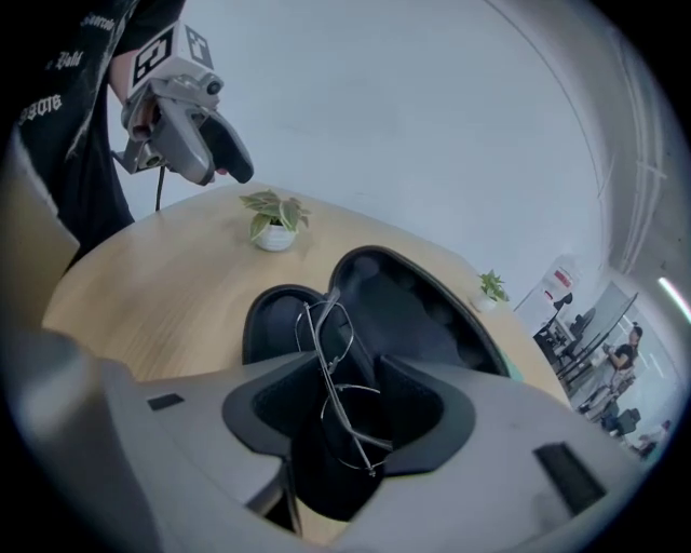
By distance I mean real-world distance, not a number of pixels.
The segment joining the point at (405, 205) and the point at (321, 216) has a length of 41.9 cm.
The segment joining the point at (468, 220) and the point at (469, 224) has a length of 2.0 cm.
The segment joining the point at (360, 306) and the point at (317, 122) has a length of 65.9 cm.
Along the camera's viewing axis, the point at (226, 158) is 14.4 cm out.
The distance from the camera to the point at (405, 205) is 64.5 cm.
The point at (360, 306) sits 12.5 cm from the camera.
